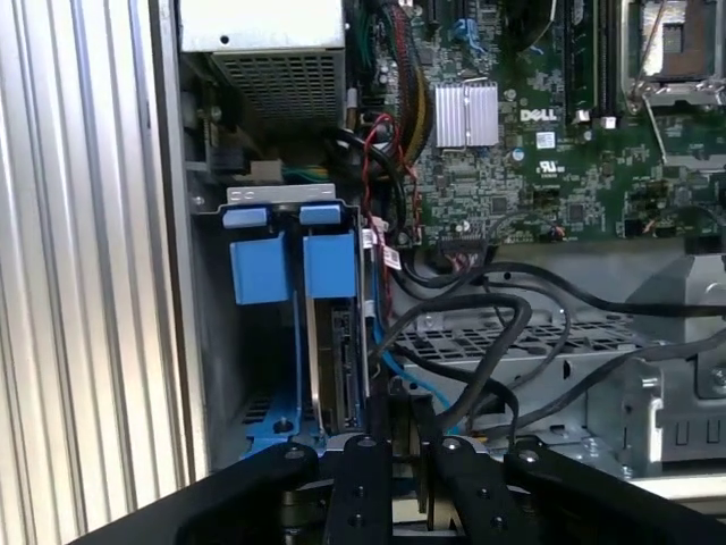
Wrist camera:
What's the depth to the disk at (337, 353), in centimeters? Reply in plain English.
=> The z-distance from the camera to the disk at (337, 353) is 19.6 centimeters.
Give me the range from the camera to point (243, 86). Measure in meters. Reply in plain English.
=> In this image, the depth of point (243, 86) is roughly 0.210 meters.
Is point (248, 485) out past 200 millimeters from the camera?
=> no
